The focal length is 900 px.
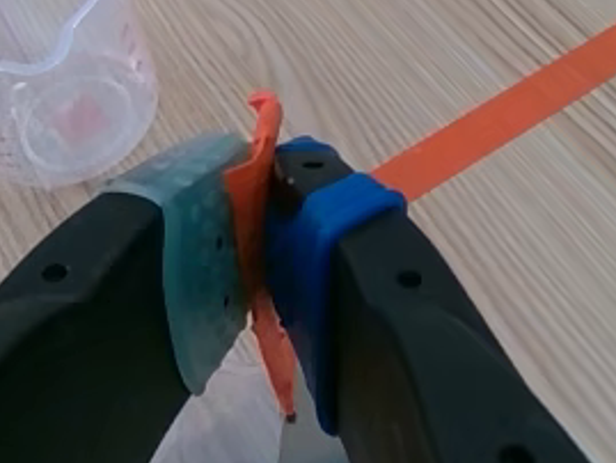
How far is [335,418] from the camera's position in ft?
0.361

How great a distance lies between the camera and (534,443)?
68mm

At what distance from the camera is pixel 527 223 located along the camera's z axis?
31.5 cm

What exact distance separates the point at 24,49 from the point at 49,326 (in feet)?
1.031

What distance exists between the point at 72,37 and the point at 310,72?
0.358 ft

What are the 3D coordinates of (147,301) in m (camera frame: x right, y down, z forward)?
(-0.018, 0.008, 0.103)

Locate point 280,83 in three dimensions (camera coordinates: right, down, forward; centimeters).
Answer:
(-1.1, -6.0, 35.9)

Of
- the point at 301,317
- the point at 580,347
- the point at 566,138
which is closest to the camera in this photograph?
the point at 301,317

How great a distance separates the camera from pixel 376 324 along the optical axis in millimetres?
86

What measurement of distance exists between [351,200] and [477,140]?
237 millimetres

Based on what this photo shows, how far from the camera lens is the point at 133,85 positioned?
0.329 m

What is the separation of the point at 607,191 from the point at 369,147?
8.8cm

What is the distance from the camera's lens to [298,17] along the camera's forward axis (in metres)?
0.374

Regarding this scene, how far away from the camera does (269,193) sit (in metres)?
0.123

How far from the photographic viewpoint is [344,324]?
0.100m

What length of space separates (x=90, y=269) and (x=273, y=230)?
0.034 metres

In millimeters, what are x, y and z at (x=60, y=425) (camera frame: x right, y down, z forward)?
(-23, 18, 87)

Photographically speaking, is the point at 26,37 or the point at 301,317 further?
the point at 26,37

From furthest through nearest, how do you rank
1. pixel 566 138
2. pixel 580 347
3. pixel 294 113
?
1. pixel 294 113
2. pixel 566 138
3. pixel 580 347

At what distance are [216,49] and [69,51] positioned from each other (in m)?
0.096

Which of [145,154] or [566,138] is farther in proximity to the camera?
[145,154]

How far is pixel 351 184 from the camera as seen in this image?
0.358 feet
